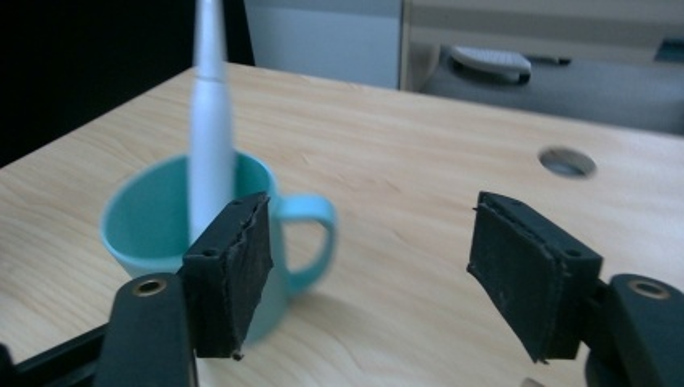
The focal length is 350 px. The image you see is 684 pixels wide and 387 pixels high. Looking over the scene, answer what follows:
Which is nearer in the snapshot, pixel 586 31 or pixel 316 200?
pixel 316 200

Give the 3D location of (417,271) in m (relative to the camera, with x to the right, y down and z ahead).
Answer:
(0.055, 0.057, 0.256)

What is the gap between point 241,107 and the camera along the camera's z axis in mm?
461

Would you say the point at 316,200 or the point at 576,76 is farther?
the point at 576,76

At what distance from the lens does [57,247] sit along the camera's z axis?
296 mm

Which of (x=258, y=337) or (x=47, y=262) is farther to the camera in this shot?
(x=47, y=262)

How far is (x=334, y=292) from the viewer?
24.7 cm

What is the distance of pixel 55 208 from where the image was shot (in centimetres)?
33.3

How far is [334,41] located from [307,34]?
4.57 inches

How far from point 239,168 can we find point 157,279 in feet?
0.504

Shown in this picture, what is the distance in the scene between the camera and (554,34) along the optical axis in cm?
115.8

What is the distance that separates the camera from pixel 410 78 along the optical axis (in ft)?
4.950

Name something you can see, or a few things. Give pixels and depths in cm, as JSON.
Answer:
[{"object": "mug", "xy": [152, 224], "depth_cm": 20.7}]

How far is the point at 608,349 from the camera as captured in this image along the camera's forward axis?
63 millimetres

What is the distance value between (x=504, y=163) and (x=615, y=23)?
1.123 meters

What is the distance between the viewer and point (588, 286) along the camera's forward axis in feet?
0.221

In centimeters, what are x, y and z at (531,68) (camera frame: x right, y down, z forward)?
(99.1, -65.0, 181.6)

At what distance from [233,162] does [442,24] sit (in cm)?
130.7
